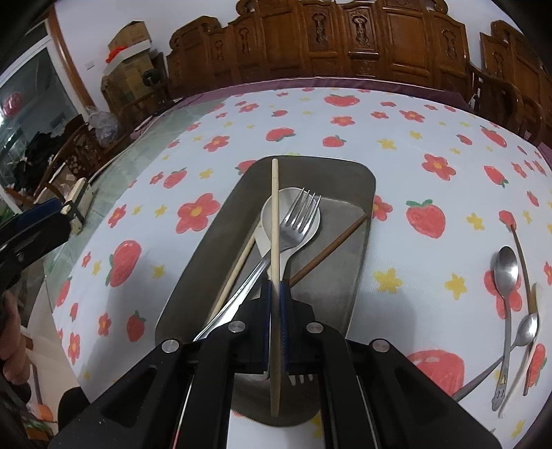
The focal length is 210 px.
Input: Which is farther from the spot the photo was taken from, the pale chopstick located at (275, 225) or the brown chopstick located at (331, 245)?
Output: the brown chopstick
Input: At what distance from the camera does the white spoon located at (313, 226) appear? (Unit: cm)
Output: about 19.3 cm
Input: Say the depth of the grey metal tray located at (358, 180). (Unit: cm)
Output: about 18.0 cm
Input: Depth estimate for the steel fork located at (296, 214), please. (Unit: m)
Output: about 0.195 m
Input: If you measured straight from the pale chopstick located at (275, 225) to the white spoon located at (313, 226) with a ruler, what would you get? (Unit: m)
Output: about 0.057 m
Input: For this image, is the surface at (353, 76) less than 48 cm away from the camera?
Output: no
